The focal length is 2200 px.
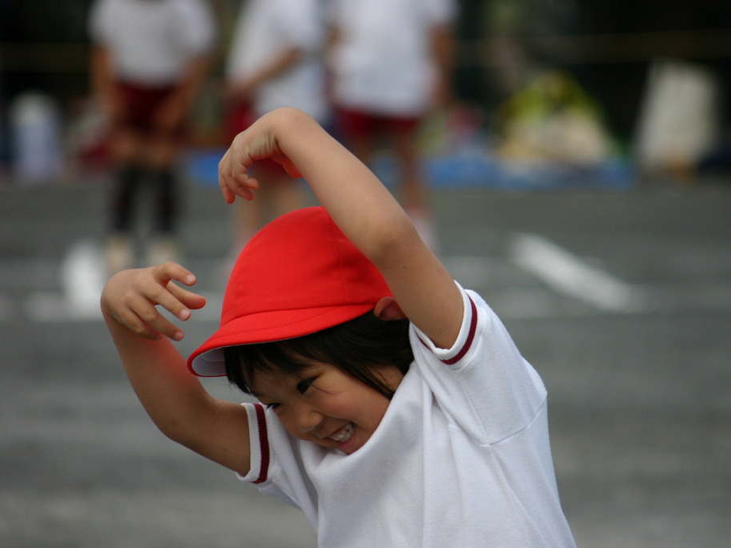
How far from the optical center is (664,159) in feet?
70.6

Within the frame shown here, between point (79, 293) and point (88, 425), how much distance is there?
4455mm

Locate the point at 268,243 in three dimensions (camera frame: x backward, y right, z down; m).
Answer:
(-3.31, -0.14, -0.05)

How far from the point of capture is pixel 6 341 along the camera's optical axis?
34.0ft

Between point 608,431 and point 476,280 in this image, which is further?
point 476,280

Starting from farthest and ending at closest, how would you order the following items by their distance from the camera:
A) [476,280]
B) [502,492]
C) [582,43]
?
[582,43] > [476,280] > [502,492]

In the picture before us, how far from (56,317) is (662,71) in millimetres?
12444

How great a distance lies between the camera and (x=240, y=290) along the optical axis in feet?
10.8

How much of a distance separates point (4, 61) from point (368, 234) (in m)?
22.3

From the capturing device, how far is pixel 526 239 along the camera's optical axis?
15770 mm

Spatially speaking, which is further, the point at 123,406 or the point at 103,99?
the point at 103,99

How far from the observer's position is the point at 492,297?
11.8 metres

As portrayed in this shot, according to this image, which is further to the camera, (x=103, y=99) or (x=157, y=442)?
(x=103, y=99)

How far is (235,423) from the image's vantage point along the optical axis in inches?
146

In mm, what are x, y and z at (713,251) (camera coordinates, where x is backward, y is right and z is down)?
(-14728, 2327, -148)

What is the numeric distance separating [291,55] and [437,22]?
4.01 ft

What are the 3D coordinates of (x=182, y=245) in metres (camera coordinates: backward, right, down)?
(-15.06, -1.25, -0.19)

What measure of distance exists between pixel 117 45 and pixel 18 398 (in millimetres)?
4791

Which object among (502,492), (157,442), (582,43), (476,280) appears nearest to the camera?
(502,492)

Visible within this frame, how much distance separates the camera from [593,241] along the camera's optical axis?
50.8 ft

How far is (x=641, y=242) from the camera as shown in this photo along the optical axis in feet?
50.5

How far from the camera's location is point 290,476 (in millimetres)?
3612

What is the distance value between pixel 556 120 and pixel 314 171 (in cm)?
1816
